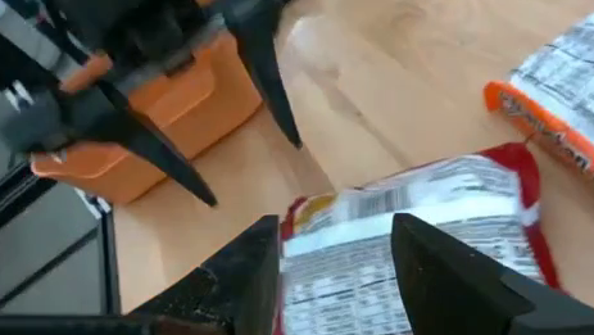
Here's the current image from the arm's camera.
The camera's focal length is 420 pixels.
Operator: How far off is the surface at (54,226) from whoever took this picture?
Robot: 16.7 inches
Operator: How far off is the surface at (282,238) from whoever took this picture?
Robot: 8.9 inches
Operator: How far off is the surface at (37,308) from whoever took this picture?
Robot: 14.2 inches
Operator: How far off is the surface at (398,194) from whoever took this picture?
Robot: 7.9 inches
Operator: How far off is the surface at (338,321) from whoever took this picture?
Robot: 7.2 inches
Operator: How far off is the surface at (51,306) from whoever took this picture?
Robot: 13.9 inches
